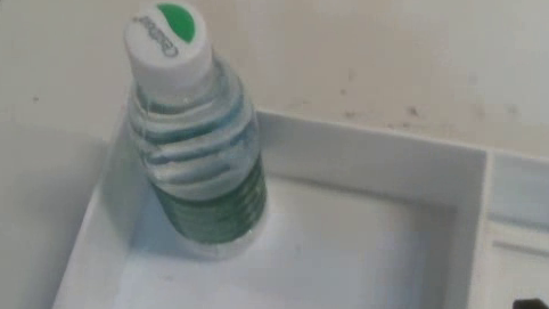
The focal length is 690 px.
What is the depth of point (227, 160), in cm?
31.3
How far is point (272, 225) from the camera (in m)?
0.43
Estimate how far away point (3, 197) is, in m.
0.45
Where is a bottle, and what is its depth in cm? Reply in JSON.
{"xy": [190, 113], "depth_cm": 28.6}
